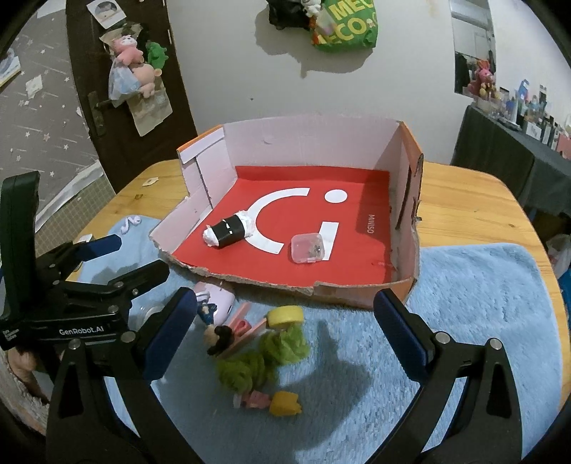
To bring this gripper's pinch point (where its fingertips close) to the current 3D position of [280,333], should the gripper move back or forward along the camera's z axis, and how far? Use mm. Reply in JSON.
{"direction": "forward", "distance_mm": 31}

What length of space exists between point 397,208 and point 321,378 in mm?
214

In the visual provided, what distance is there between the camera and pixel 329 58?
909mm

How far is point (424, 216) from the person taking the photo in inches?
10.27

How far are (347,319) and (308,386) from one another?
0.066 meters

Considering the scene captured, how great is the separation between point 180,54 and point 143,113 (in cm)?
56.3

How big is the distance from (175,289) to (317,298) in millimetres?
161

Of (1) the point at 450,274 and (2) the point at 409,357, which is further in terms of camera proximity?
(1) the point at 450,274

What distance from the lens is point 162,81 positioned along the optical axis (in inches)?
41.21

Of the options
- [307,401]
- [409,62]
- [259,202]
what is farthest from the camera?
[409,62]

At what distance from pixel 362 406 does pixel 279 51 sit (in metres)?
1.418

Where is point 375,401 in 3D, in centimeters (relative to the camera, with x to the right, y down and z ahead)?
(6.9, 13.0, 11.6)

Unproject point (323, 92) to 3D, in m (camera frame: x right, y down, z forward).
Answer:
(0.226, -0.768, 1.071)

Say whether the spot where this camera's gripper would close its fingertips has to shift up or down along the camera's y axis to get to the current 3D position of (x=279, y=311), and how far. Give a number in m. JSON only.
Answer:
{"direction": "down", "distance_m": 0.029}

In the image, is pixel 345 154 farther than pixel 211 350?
Yes

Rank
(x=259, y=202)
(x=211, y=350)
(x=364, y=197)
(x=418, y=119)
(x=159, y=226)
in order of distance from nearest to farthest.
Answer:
1. (x=211, y=350)
2. (x=159, y=226)
3. (x=364, y=197)
4. (x=259, y=202)
5. (x=418, y=119)

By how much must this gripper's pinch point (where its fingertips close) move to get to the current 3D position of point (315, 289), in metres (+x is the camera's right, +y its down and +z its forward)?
(0.021, 0.007, 0.021)

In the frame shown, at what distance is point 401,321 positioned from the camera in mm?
76

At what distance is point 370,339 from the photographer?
15.6cm

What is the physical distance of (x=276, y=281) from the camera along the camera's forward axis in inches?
8.29

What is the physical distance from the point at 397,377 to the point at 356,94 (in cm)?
127.4

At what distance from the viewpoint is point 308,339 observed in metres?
0.166

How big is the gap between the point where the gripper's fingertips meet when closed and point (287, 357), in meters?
0.060

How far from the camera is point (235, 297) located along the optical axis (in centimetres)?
21.0

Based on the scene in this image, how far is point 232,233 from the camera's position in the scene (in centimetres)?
25.2

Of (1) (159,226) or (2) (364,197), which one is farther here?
(2) (364,197)

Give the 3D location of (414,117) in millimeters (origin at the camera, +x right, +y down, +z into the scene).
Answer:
(734, -620, 969)
